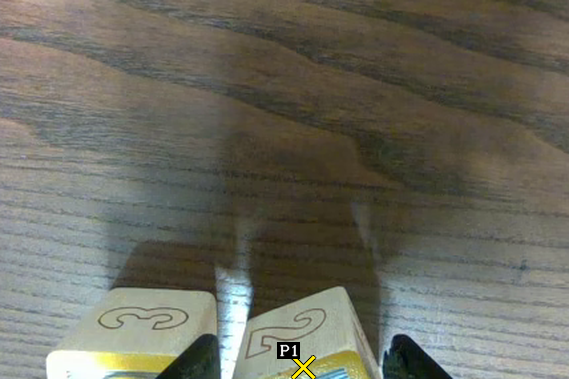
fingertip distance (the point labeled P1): 0.009 m
